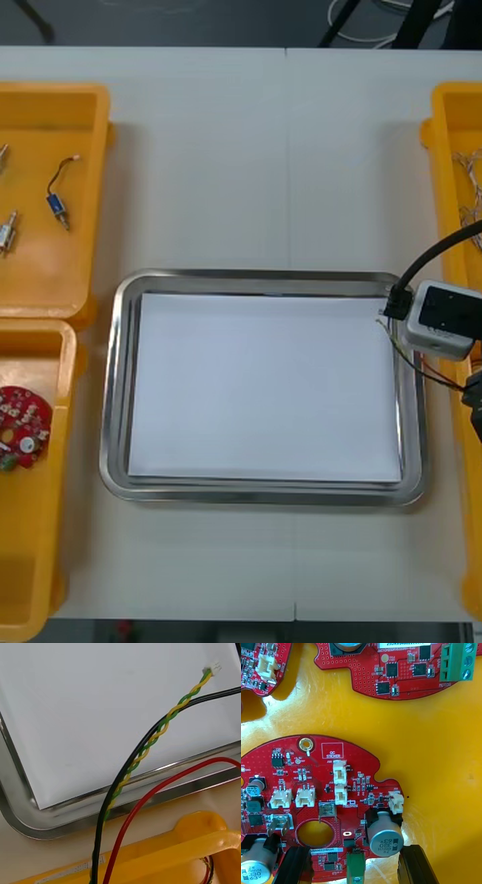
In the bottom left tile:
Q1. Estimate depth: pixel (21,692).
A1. Roughly 259 millimeters from the viewpoint.

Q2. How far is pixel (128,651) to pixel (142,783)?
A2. Roughly 115 millimeters in a straight line.

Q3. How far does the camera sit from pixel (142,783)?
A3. About 268 millimeters from the camera.

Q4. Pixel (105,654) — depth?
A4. I'd estimate 254 millimeters.

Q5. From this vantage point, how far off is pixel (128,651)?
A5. Maybe 254 millimeters.

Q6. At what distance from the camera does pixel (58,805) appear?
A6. That's 271 millimeters.

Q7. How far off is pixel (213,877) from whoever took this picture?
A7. Looks like 288 millimeters.

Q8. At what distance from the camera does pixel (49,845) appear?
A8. Looks like 287 millimeters.

